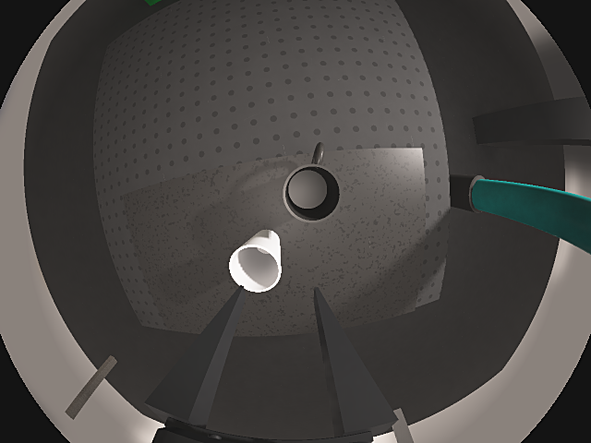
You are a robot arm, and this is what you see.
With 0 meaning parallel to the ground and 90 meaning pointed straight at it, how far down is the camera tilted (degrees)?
78 deg.
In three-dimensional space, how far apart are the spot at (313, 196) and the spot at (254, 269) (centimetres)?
15.6 centimeters.
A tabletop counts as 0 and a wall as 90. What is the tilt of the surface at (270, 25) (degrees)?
0 deg.
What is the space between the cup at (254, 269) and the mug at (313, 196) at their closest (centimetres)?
5.1 centimeters.
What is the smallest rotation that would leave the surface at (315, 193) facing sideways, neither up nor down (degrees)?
90 deg.
